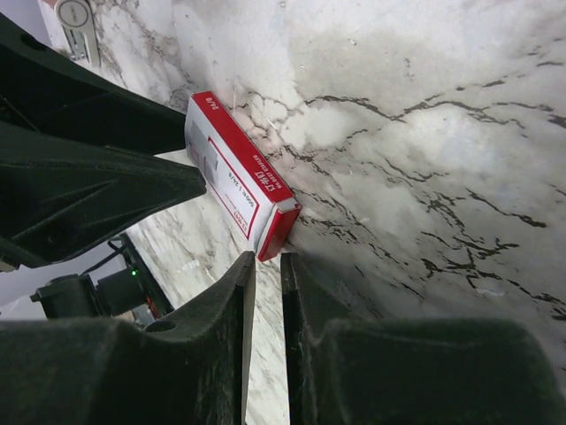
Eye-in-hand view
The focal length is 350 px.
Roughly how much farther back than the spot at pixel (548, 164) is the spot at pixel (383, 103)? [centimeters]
2.4 centimetres

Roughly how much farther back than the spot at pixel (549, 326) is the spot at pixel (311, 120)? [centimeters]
3.8 centimetres

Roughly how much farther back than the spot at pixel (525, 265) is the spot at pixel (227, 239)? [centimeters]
13.6 centimetres

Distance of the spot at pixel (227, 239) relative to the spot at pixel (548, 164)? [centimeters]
16.9 centimetres

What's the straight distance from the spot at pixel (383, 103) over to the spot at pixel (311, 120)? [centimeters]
2.9 centimetres

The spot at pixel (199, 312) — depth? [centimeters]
8.2 centimetres

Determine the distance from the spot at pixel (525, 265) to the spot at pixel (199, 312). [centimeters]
7.4 centimetres

